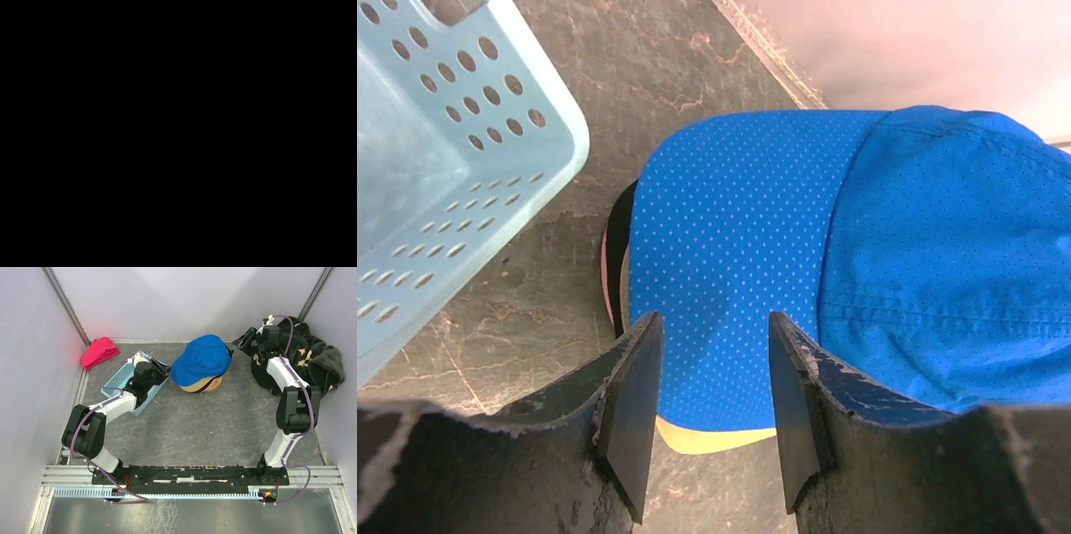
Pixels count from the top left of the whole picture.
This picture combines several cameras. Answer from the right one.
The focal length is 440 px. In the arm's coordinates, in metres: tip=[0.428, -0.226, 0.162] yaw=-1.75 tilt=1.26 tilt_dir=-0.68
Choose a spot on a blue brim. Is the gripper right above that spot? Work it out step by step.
Blue brim: at (725, 246)
Spot straight below the gripper: (487, 321)
Error right in the image ≈ 0.021 m
Error up in the image ≈ 0.030 m
Image right, in the arm's axes = (cos(yaw), sin(yaw)) = (cos(-1.75), sin(-1.75)) = (-0.178, -0.984)
Image up, in the arm's axes = (-sin(yaw), cos(yaw)) = (0.984, -0.178)
Move = error right · image right + error up · image up = 0.021 · (-0.178, -0.984) + 0.030 · (0.984, -0.178) = (0.026, -0.026) m
New position = tip + move = (0.428, -0.226) + (0.026, -0.026) = (0.454, -0.252) m
Distance to move = √(0.026² + (-0.026)²) = 0.037 m
Lined up (within 0.02 m)? 0.037 ≥ 0.02, so no
